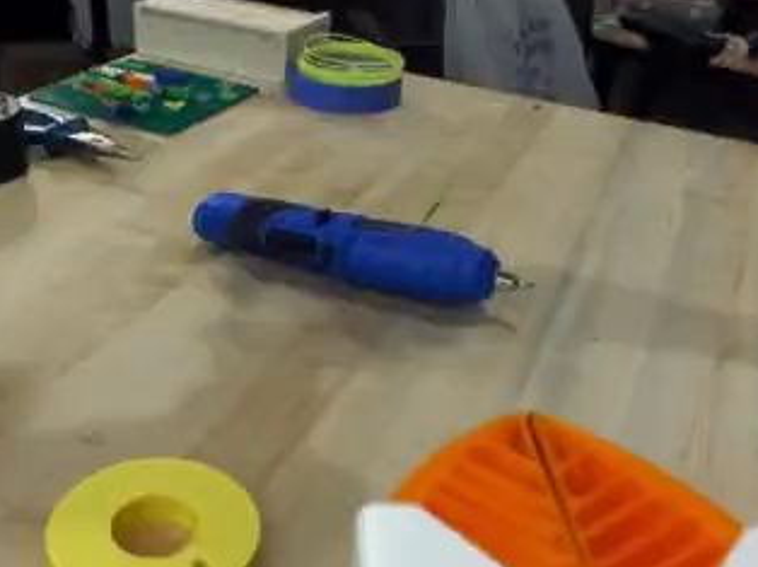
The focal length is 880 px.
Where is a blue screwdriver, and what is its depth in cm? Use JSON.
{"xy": [423, 264], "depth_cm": 54.4}
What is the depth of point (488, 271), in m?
0.543
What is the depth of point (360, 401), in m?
0.480
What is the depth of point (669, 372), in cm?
52.8
